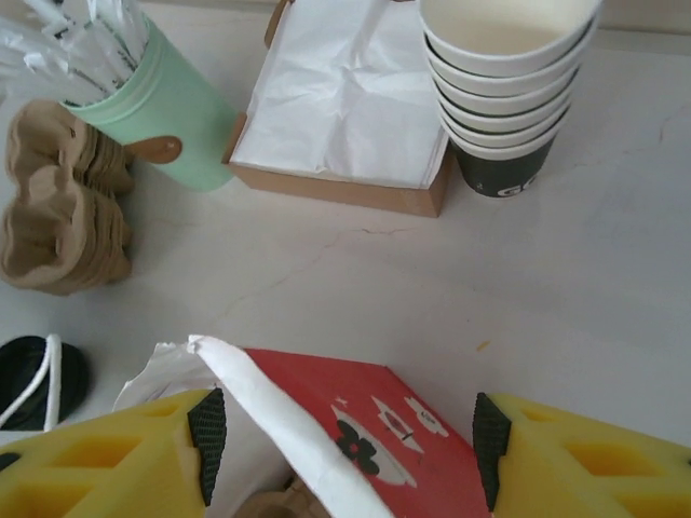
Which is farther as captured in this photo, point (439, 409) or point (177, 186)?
point (177, 186)

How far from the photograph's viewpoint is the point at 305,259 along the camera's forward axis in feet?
1.35

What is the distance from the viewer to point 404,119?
0.37m

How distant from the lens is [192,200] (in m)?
0.48

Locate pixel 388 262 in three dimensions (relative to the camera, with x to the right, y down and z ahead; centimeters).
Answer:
(4.1, 0.3, 38.6)

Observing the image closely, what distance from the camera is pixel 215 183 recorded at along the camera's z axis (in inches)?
18.33

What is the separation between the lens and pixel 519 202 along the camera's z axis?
0.36 m

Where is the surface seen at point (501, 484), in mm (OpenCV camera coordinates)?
(30, 43, 80)

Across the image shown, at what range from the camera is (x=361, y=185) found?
0.36m

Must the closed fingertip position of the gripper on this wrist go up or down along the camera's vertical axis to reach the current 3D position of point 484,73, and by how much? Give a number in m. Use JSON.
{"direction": "up", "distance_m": 0.127}

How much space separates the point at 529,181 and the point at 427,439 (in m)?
0.23

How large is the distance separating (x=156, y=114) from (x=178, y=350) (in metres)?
0.30

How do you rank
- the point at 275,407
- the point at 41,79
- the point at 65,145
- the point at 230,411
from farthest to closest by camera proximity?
1. the point at 65,145
2. the point at 230,411
3. the point at 41,79
4. the point at 275,407

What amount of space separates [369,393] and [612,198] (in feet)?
0.85

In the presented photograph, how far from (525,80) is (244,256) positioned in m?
0.31

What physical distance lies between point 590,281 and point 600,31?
24.7cm

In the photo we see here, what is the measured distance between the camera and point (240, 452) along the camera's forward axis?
37.4 centimetres

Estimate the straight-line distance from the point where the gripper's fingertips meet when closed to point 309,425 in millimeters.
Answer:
24

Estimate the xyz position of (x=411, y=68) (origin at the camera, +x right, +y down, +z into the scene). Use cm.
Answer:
(6.2, -17.3, 38.3)

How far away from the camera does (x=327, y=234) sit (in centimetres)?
41.3

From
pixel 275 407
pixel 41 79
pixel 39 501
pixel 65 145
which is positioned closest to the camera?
pixel 39 501

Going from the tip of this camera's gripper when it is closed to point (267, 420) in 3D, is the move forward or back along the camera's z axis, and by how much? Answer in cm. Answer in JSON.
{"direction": "forward", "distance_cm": 2.1}

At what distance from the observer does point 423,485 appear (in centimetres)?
16.2

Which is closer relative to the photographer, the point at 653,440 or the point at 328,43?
the point at 653,440

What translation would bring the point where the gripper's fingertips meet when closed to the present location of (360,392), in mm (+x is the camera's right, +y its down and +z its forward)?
(8, 37, 132)

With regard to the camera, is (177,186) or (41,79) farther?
(177,186)

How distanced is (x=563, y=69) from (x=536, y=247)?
17.1 centimetres
